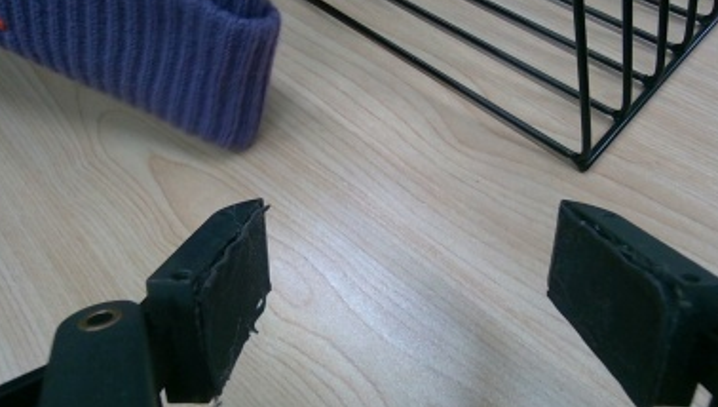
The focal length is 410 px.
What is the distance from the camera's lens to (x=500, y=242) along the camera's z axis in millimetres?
154

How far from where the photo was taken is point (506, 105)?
0.19 meters

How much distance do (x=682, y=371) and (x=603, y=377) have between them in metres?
0.07

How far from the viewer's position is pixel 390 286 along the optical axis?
14.9 cm

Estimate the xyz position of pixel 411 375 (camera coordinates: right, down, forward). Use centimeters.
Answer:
(1.7, 5.5, 13.3)

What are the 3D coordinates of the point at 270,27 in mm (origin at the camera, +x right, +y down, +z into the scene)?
(-34, -69, 161)

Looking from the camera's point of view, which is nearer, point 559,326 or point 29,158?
point 559,326

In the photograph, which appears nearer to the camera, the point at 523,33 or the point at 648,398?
the point at 648,398

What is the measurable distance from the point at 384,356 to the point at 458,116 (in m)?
0.11

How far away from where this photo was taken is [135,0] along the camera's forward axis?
154 mm

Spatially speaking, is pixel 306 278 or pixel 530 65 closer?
pixel 306 278

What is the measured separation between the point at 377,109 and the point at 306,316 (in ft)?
0.33

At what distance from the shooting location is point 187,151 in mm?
188

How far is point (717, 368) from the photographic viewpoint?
6.1 centimetres

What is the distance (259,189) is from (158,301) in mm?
113

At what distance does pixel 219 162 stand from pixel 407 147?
83 millimetres

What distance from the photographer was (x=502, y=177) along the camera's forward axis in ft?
0.56

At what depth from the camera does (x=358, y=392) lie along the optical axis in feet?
0.43

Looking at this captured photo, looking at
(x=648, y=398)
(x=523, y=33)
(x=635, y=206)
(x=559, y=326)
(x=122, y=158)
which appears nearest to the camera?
(x=648, y=398)

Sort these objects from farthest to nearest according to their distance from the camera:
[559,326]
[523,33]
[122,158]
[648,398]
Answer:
[523,33], [122,158], [559,326], [648,398]

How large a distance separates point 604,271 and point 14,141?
24.5cm

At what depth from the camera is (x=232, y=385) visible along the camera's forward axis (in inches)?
5.33

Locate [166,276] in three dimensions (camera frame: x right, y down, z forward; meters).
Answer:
(-0.029, 0.011, 0.064)
